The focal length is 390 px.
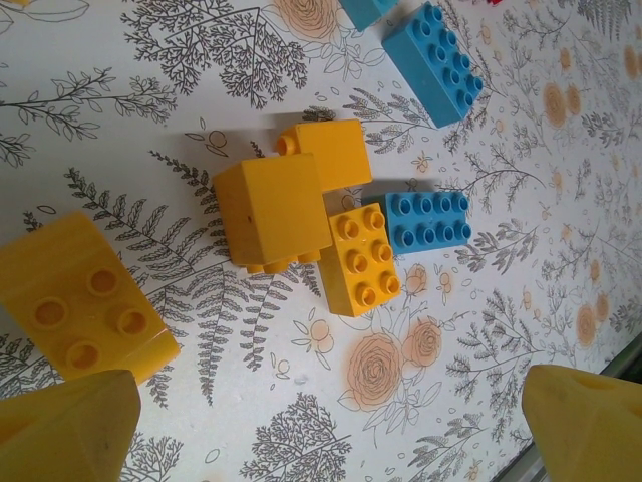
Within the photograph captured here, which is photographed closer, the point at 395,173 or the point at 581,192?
the point at 395,173

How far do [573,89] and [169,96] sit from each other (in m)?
0.378

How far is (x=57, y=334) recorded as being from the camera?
11.4cm

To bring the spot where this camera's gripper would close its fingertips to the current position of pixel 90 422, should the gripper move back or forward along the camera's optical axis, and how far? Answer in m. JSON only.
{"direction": "back", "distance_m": 0.017}

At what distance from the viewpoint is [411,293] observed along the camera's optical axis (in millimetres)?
228

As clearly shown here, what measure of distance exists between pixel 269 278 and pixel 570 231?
30.1 centimetres

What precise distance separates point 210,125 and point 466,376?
0.217 m

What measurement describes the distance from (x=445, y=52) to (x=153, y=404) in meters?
0.227

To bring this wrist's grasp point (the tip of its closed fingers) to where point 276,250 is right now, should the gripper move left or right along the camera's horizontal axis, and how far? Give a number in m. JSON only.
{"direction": "left", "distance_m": 0.019}

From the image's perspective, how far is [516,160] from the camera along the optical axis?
0.302 m

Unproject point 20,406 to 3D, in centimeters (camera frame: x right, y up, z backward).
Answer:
(-5.7, -3.1, -7.3)

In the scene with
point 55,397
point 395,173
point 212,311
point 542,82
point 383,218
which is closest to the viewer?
point 55,397

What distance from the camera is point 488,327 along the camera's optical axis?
270mm

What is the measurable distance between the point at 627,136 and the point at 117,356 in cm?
54.5

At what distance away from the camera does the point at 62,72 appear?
0.442ft

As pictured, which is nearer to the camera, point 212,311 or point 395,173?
point 212,311

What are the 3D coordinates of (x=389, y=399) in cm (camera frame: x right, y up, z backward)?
(3.6, -8.7, -21.4)

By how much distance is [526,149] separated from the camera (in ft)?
1.023

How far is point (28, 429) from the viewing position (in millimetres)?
65

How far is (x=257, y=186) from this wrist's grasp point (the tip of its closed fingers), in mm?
77

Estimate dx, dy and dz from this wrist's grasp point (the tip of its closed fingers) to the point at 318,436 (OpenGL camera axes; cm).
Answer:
(-0.5, -5.9, -9.3)

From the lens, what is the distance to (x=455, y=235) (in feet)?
0.726

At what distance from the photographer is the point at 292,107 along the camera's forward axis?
188 millimetres

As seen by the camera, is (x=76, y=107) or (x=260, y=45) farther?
(x=260, y=45)

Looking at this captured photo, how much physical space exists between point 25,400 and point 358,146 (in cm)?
15.7

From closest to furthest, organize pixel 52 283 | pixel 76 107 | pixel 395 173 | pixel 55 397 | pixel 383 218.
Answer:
pixel 55 397 → pixel 52 283 → pixel 76 107 → pixel 383 218 → pixel 395 173

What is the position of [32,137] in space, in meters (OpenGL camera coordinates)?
(-0.097, 0.035, -0.129)
